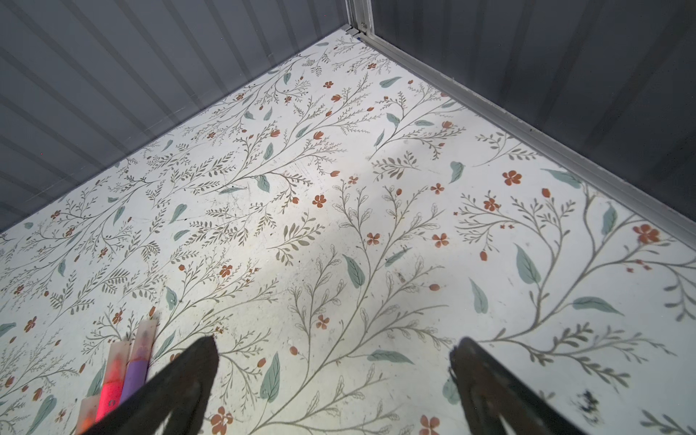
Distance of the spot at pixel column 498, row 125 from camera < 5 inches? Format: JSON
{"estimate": false}
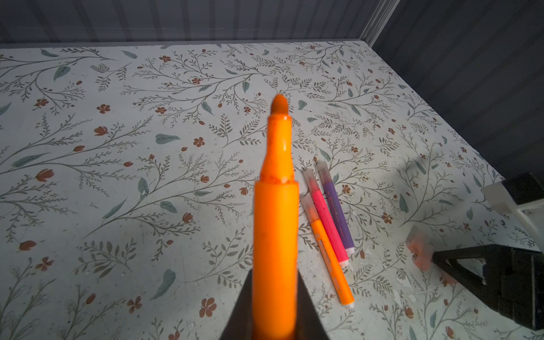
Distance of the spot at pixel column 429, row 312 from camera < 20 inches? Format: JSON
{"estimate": true}
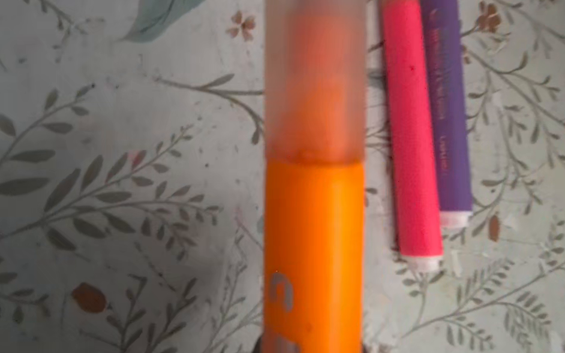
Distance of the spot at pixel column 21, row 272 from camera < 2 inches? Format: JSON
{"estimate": false}
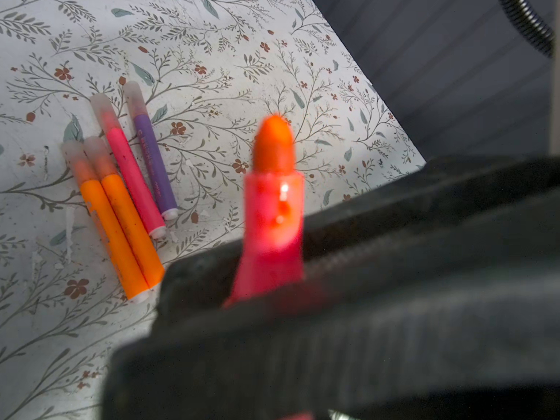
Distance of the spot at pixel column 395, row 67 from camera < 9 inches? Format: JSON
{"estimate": false}
